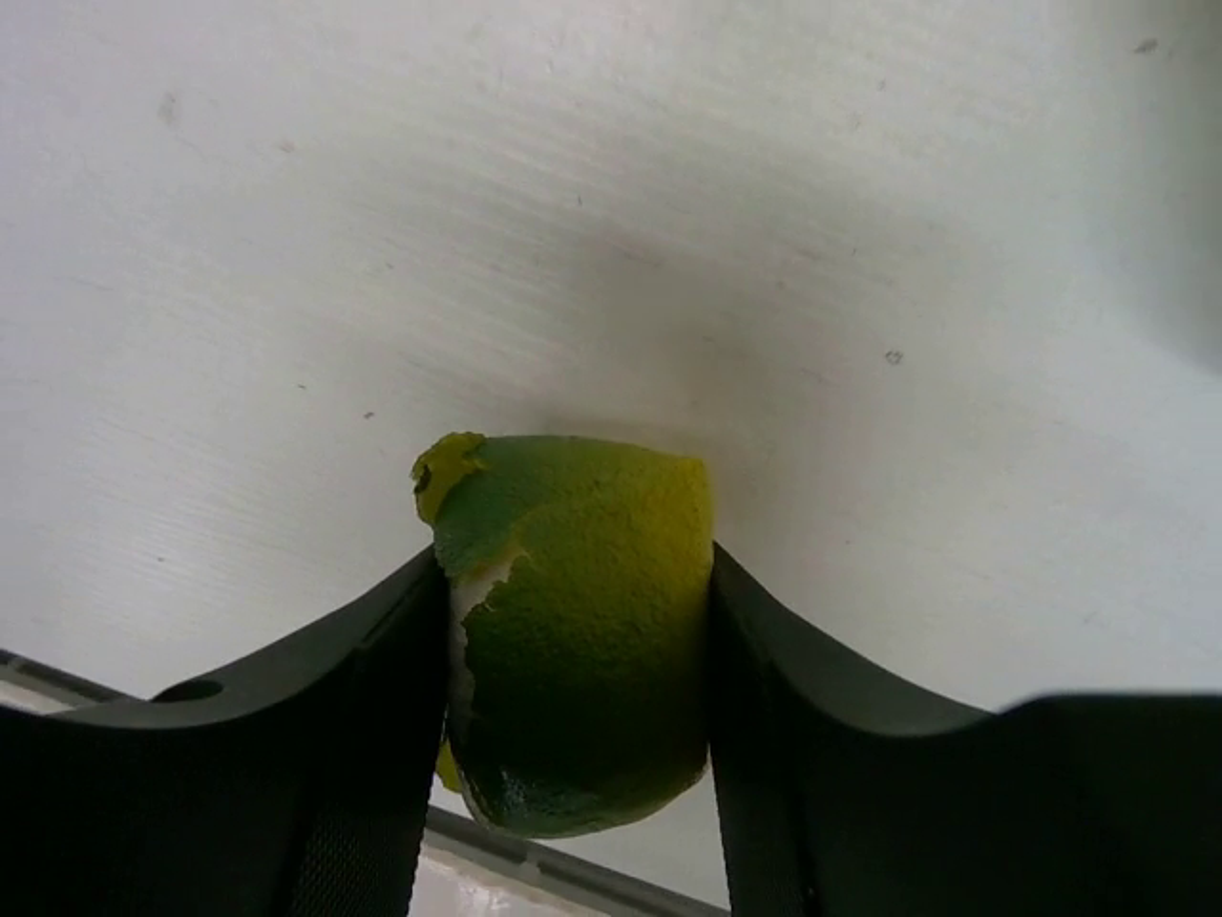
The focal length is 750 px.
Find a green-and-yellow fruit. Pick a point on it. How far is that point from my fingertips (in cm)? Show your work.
Where the fingertips would meet: pixel (579, 553), depth ~ 14.9 cm
Green-and-yellow fruit: pixel (573, 639), depth ~ 11.2 cm
Ahead = object depth - fingertip depth = 11.2 - 14.9 = -3.7 cm
Right of the fingertips ~ 0.1 cm
Down from the fingertips ~ 0.9 cm
Distance = sqrt(ahead**2 + right**2 + down**2) = sqrt((-3.7)**2 + 0.1**2 + 0.9**2) = 3.8 cm
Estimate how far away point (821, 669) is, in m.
0.08
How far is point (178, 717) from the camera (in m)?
0.06
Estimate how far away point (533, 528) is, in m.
0.11
